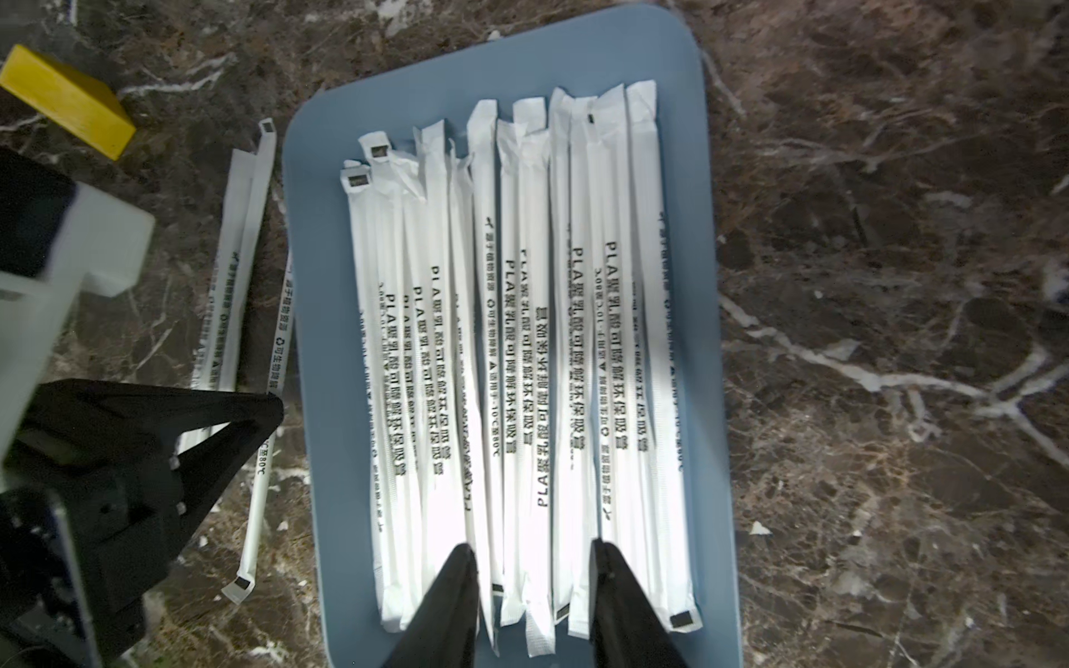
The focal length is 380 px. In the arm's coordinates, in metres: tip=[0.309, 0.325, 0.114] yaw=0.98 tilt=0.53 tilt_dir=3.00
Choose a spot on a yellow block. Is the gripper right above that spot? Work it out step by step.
Yellow block: pixel (106, 121)
Going straight down, the gripper lands at: (576, 458)
Offset right in the picture ≈ -0.308 m
Offset up in the picture ≈ 0.185 m
Picture right, in the arm's axes = (cos(yaw), sin(yaw)) = (cos(0.98), sin(0.98)) = (0.557, 0.830)
Picture up, in the arm's axes = (-sin(yaw), cos(yaw)) = (-0.830, 0.557)
Move = offset right × picture right + offset up × picture up = -0.308 × (0.557, 0.830) + 0.185 × (-0.830, 0.557) = (-0.325, -0.153) m
New position = tip + move = (0.309, 0.325) + (-0.325, -0.153) = (-0.016, 0.172) m
Distance to move = √((-0.325)² + (-0.153)²) = 0.359 m
Lined up (within 0.02 m)? 0.359 ≥ 0.02, so no
